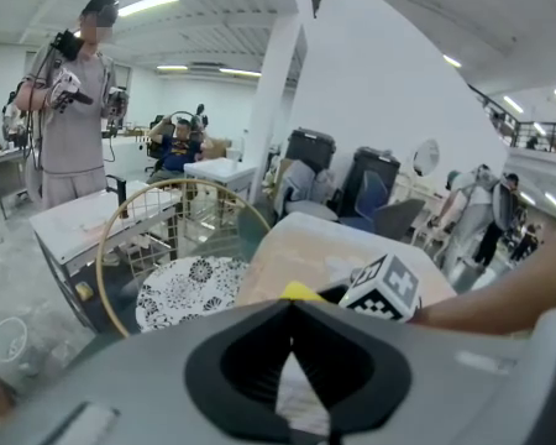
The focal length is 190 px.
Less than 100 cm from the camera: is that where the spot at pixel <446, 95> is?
No.

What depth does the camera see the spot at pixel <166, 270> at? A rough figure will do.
54 cm.

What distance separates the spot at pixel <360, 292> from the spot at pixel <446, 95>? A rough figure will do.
356 cm.

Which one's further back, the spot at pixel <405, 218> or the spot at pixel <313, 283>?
The spot at pixel <405, 218>.

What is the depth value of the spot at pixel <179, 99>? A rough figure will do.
464 cm.

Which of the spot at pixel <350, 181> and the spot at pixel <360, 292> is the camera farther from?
The spot at pixel <350, 181>.

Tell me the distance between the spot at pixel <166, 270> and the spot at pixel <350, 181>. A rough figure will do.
212 cm.

